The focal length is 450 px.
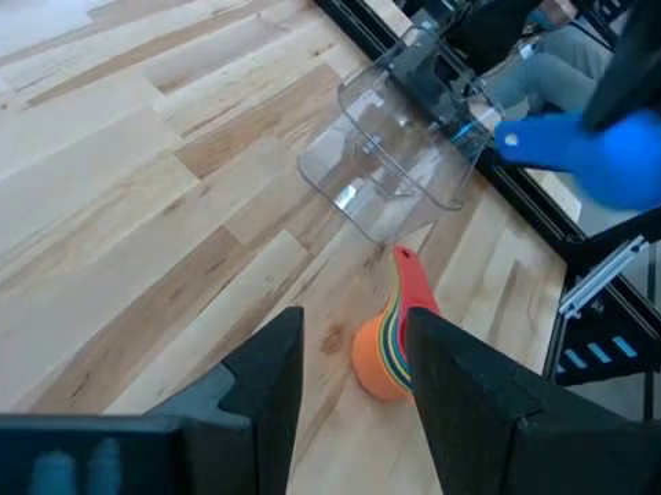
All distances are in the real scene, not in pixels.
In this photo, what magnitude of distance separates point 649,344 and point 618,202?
0.68 meters

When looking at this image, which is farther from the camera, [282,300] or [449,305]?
[449,305]

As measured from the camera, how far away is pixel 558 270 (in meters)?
0.70

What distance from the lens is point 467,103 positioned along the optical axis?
63.8 cm

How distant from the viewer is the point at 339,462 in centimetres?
37.9

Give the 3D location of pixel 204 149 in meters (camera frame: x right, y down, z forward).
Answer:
(-0.126, -0.098, 0.444)

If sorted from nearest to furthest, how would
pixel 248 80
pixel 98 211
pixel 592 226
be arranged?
pixel 98 211, pixel 248 80, pixel 592 226

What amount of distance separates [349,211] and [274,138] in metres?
0.12

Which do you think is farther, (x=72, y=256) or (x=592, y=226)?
(x=592, y=226)

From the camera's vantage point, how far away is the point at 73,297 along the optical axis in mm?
325

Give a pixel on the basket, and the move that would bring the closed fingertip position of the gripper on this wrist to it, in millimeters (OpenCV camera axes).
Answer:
[401,138], offset (91, -173, 518)

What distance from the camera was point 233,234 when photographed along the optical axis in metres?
0.42

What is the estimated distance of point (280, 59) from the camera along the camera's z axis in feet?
1.85

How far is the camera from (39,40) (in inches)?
15.70

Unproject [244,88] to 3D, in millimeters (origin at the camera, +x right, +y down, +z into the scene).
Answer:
(-99, -182, 509)

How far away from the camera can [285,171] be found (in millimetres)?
490

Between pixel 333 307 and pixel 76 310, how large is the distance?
0.746 feet

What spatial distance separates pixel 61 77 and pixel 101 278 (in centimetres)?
19.6
